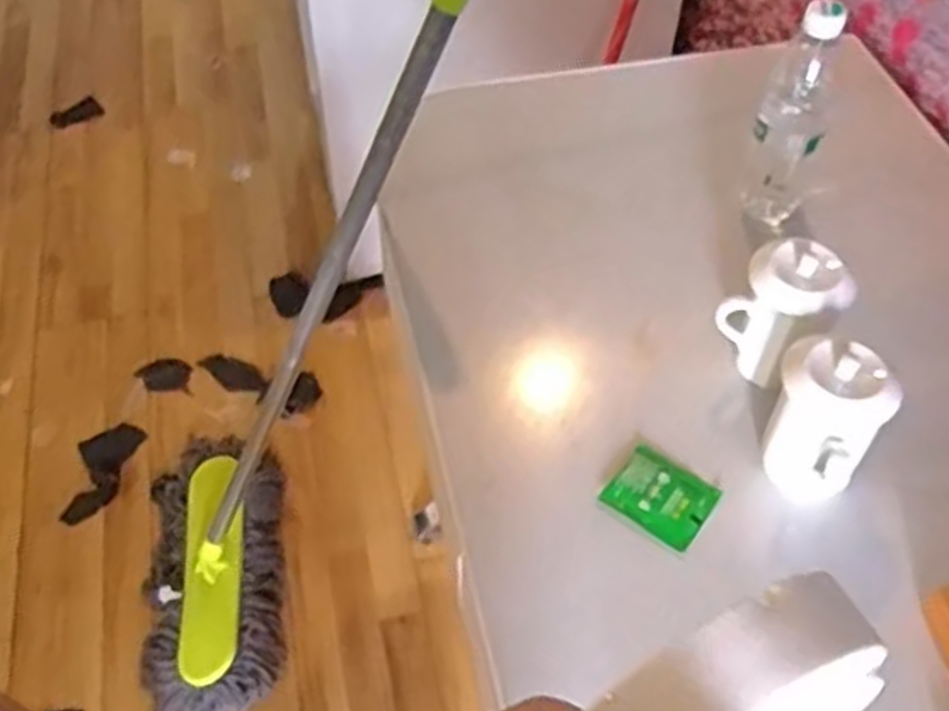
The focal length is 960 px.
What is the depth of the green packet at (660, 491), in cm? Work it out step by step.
Edges: (617, 468), (704, 525)
True size ≈ 7.6 cm
Size in pixels = √((704 - 617)² + (525 - 468)²) = 104 px
Distance = focal length × true size / size in pixels = 960 × 7.6 / 104 = 70.2 cm
